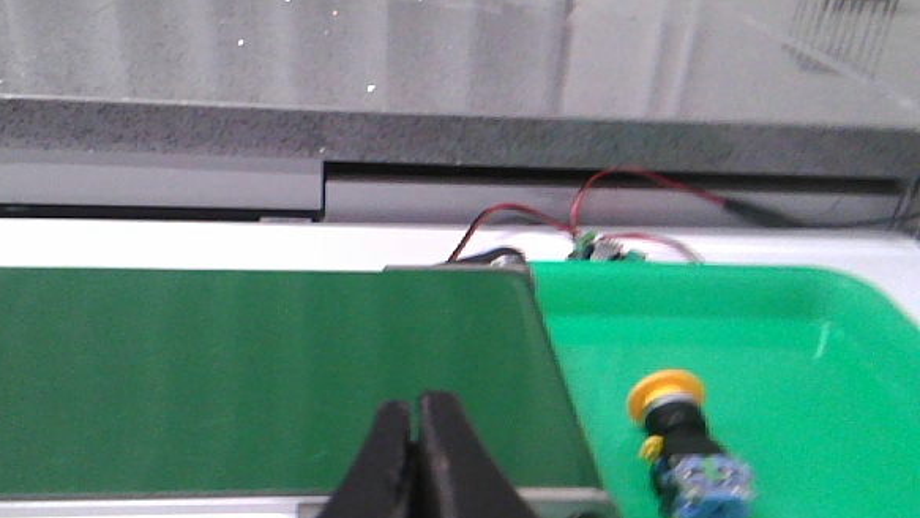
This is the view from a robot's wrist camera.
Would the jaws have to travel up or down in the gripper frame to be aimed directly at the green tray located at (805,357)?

down

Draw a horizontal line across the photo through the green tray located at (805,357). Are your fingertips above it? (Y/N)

N

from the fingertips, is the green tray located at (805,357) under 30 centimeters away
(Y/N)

N

